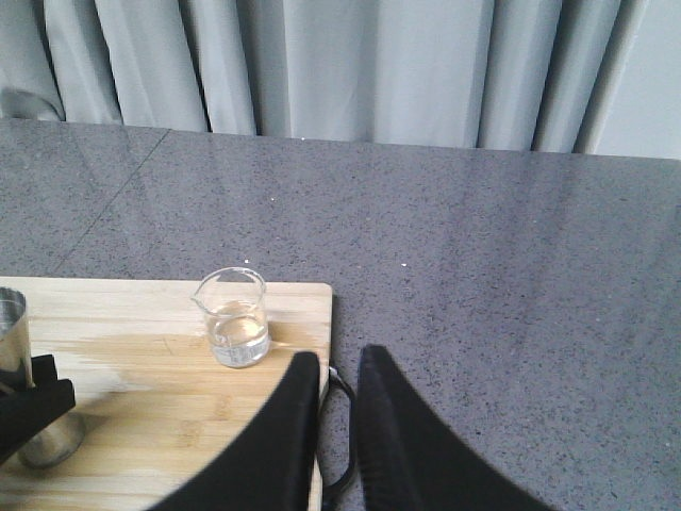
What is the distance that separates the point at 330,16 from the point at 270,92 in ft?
0.43

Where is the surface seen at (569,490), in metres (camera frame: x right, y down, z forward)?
(0.145, 0.158, 0.338)

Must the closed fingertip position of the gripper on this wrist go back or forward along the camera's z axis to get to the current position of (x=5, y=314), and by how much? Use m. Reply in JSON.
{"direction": "forward", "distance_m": 0.166}

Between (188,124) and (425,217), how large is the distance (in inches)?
14.33

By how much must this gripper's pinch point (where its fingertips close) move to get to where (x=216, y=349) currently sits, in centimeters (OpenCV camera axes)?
(-9.4, 4.5, 26.3)

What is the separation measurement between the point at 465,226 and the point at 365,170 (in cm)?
15.3

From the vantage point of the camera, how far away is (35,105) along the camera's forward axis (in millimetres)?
726

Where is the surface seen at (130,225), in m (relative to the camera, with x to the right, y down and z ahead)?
(-0.228, -0.020, 0.556)

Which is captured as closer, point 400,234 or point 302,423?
point 302,423

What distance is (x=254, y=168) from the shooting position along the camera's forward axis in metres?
0.65

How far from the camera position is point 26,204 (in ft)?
1.92

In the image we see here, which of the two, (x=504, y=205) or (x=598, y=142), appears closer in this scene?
(x=504, y=205)

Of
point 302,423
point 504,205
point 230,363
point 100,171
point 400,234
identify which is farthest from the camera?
point 100,171

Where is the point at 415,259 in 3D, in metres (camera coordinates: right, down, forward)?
(0.070, 0.015, 0.515)

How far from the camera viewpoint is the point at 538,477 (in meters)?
0.34

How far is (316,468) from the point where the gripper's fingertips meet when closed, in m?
0.24

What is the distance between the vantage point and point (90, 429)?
351 millimetres

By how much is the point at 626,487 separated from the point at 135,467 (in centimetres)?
31.4

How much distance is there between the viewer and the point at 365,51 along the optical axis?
2.126 ft

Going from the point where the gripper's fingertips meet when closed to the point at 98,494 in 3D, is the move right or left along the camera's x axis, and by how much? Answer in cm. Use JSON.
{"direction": "left", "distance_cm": 14.9}

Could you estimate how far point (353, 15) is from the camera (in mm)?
616

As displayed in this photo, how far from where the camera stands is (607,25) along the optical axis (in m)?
0.59

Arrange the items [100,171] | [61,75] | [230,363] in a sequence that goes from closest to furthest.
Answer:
[230,363] < [100,171] < [61,75]

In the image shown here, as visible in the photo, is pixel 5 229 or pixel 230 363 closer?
pixel 230 363

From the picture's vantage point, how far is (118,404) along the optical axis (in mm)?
367

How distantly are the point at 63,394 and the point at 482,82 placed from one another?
54.8cm

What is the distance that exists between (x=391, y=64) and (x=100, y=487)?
0.54m
